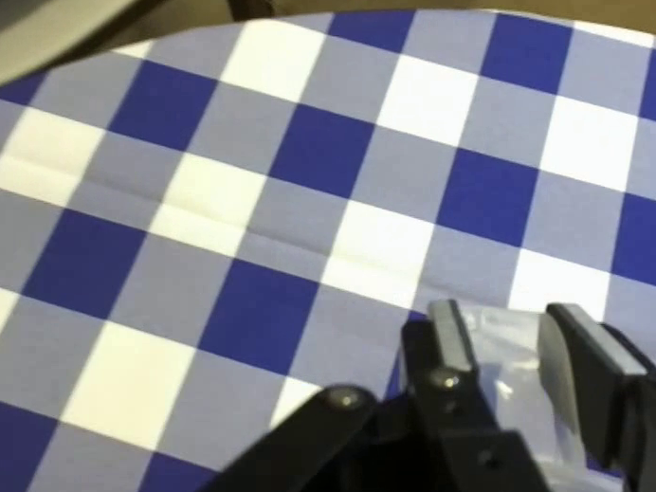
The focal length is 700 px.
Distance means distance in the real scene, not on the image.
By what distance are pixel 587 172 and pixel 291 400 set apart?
0.576ft

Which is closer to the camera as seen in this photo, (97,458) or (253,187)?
(97,458)

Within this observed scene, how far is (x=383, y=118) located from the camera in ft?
1.13

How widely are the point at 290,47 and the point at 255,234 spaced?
10.8 cm

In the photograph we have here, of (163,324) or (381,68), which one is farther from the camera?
(381,68)

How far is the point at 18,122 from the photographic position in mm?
351

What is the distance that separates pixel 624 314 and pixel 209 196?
195 mm

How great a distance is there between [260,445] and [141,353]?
201 mm

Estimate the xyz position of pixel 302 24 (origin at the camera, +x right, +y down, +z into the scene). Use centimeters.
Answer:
(-1.3, -11.6, 37.1)

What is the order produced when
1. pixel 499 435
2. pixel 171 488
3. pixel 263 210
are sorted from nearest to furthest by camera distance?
pixel 499 435 → pixel 171 488 → pixel 263 210

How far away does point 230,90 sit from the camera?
0.35 m

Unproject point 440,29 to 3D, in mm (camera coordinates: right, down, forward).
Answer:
(59, -113, 365)

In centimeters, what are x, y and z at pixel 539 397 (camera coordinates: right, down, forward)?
(5.1, 3.6, 16.3)

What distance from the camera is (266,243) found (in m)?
0.32

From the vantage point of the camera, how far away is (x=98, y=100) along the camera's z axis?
355mm

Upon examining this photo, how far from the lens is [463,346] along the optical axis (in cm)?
14.1

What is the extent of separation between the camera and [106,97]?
0.36 meters

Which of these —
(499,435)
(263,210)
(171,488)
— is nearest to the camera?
(499,435)

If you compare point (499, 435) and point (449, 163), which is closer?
point (499, 435)

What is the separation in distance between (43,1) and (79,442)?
0.62 m

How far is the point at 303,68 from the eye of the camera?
1.177ft

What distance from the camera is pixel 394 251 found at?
31.4 centimetres
